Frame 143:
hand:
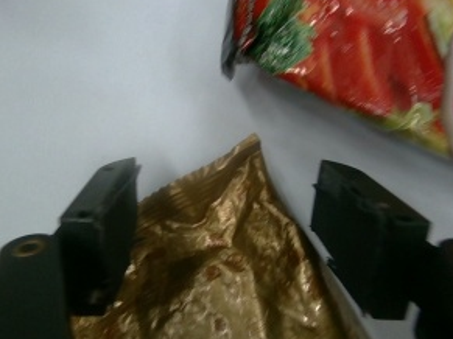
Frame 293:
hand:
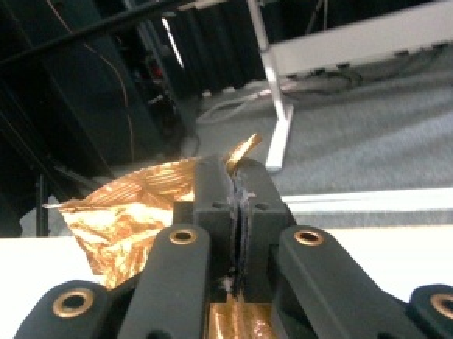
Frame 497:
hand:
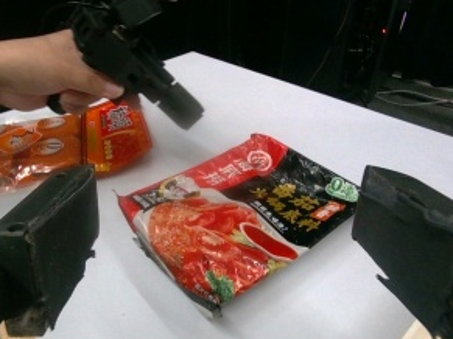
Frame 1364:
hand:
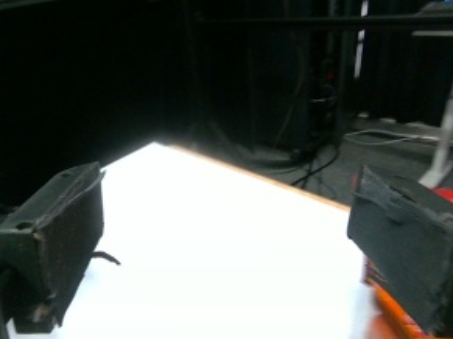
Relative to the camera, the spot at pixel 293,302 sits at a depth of forty centimetres.
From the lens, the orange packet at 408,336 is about thirty-two centimetres away.
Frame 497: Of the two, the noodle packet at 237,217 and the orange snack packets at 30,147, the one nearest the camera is the noodle packet.
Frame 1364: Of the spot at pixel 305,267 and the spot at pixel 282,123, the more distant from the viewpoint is the spot at pixel 282,123.
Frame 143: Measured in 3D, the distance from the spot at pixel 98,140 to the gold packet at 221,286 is seven centimetres.
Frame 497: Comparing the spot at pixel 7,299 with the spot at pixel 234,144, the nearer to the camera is the spot at pixel 7,299.
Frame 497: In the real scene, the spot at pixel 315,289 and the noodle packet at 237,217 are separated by eight centimetres, point to point.
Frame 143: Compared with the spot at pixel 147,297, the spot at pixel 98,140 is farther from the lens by four centimetres.
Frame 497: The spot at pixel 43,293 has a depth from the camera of seven centimetres.
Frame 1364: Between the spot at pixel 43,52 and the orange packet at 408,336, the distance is one hundred twenty-eight centimetres.
